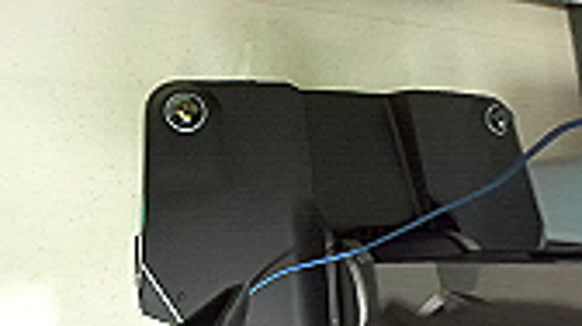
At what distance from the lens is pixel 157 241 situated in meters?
0.394

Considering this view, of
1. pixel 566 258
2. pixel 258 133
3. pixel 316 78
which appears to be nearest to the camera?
pixel 566 258

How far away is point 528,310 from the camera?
200mm

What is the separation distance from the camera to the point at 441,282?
0.270 meters

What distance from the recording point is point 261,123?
45.6cm

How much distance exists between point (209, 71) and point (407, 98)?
44.9cm

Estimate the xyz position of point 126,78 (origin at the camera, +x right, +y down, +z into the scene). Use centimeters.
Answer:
(-36.1, -18.6, 69.3)

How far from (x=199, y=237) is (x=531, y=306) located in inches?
13.29

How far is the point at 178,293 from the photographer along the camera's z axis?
15.00 inches

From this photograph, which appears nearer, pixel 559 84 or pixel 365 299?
pixel 365 299

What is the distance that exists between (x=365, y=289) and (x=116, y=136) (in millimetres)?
602

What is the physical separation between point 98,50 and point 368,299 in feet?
2.372

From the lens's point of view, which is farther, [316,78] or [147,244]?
[316,78]

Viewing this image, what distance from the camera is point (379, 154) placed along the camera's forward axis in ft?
1.774

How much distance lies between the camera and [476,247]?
1.282 ft

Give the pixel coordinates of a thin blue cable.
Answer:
(417, 223)

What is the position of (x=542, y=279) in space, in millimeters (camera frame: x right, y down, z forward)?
(158, 73, 198)

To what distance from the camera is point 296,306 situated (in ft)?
1.274
